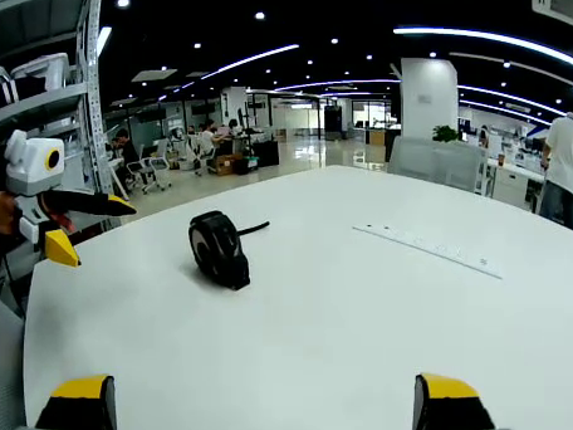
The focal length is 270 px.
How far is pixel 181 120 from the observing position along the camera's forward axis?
18.882ft

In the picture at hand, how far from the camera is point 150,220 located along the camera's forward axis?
1.949 ft

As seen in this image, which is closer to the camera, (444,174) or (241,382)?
(241,382)

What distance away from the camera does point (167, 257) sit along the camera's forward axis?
409 mm

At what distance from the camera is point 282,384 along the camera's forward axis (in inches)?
7.41

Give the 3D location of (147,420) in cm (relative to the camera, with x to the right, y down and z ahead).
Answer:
(-11.0, 16.0, 14.2)

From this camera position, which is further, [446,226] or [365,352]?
[446,226]

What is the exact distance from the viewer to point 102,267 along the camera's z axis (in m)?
0.380

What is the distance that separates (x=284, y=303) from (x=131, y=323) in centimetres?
18.5

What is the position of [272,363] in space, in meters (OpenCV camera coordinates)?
(-0.012, 0.131, 0.210)

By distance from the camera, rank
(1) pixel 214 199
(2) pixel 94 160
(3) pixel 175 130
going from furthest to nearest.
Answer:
(3) pixel 175 130
(2) pixel 94 160
(1) pixel 214 199

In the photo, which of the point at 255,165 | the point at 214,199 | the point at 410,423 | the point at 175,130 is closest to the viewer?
the point at 410,423

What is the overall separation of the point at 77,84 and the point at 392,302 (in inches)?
46.86

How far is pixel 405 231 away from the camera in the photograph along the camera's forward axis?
47.3cm

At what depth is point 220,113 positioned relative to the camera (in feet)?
19.494

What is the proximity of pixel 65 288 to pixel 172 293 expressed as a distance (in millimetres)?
216

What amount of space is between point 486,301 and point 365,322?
7.32 inches

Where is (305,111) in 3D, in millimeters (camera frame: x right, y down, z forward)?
(467, -2396, 5801)

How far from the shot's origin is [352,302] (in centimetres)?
28.9

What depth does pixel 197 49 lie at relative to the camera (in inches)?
166.09

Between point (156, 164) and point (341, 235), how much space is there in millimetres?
4779

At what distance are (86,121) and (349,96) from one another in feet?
18.835

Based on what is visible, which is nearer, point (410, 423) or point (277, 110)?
point (410, 423)
